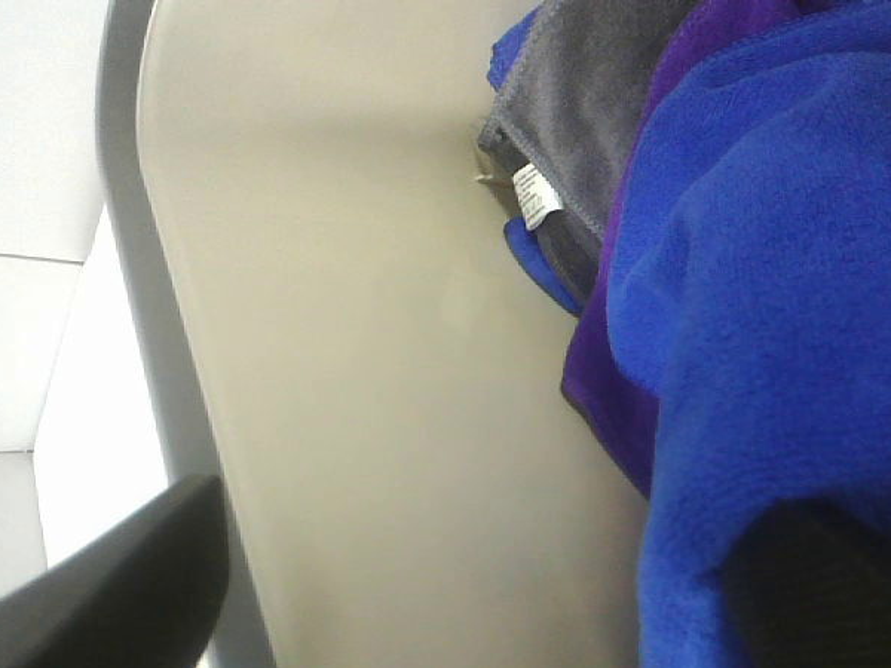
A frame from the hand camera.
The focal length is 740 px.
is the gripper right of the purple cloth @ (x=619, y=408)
no

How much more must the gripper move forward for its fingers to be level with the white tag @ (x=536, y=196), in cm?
~20.1 cm

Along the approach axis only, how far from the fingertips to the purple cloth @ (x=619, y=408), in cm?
~12.9 cm

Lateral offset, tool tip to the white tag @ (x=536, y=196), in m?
right by 0.033 m

